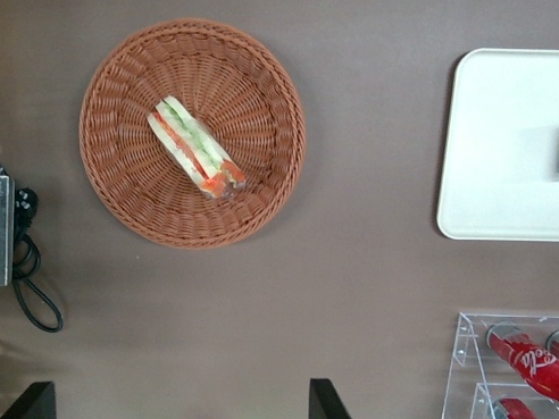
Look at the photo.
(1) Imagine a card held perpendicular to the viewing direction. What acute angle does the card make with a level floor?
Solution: 12°
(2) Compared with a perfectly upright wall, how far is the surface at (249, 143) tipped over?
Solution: 88°
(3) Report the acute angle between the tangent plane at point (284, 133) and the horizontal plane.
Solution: 48°
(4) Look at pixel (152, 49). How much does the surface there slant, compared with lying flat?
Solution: 49°
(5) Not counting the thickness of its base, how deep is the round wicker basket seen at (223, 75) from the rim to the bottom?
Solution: 4.1 centimetres
